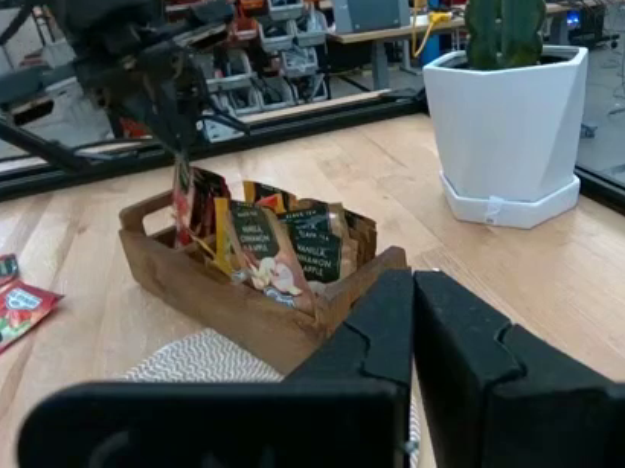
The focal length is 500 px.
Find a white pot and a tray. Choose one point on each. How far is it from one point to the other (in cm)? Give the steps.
White pot: at (506, 112), depth ≈ 39.9 cm
Tray: at (279, 333), depth ≈ 29.6 cm
Offset across the image ≈ 22.5 cm
Depth offset = 39.9 − 29.6 = 10.3 cm
Total distance = √(offset across the image² + depth offset²) = √(22.5² + 10.3²) = 24.7 cm
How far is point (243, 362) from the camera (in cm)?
32.3
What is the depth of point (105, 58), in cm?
35.2
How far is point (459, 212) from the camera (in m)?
0.47
